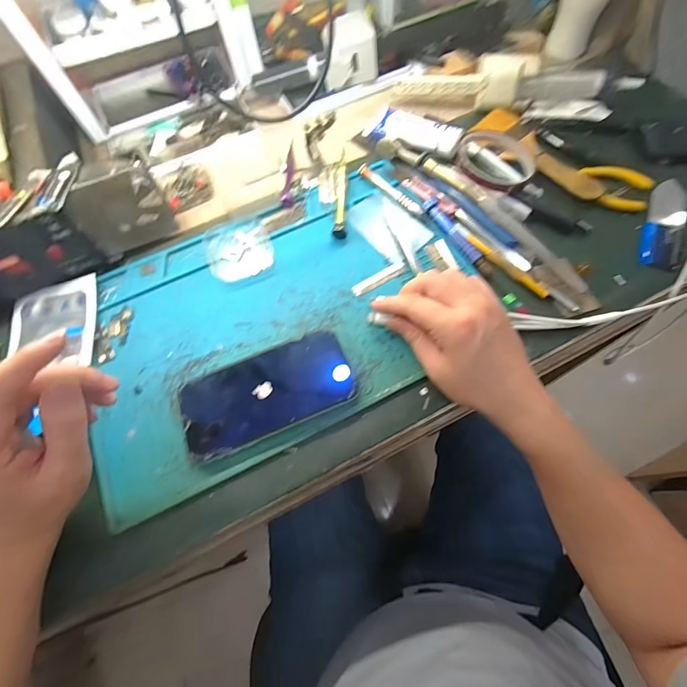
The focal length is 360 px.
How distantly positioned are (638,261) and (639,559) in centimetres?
25.8

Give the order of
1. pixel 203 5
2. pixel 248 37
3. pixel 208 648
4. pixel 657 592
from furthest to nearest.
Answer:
1. pixel 208 648
2. pixel 248 37
3. pixel 203 5
4. pixel 657 592

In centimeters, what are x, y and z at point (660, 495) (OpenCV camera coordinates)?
(76.6, 36.8, 87.5)

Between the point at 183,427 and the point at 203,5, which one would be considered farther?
the point at 203,5

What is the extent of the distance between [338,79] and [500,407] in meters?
0.43

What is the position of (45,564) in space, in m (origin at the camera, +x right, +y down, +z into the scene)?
(-0.205, 0.152, 0.249)

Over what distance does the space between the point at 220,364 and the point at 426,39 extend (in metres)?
0.50

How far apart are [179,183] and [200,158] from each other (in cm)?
4.8

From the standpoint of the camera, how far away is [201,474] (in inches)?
11.42

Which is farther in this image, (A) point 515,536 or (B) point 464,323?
(A) point 515,536

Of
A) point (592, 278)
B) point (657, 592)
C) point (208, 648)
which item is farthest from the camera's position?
point (208, 648)

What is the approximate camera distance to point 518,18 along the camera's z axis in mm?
468

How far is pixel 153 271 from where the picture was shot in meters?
0.37

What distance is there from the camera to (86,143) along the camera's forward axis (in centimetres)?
45.3

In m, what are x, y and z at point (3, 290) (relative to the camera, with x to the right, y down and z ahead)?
(-0.324, -0.050, 0.345)

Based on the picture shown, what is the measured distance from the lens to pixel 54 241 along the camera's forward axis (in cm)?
32.6

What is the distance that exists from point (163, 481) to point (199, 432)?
46mm

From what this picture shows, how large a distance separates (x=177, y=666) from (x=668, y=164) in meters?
1.29

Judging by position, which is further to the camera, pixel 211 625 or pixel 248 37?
pixel 211 625

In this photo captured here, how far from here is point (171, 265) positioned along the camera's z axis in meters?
0.38

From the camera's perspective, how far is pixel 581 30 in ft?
1.51

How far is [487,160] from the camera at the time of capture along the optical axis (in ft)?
1.33

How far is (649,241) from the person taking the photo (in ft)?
1.16
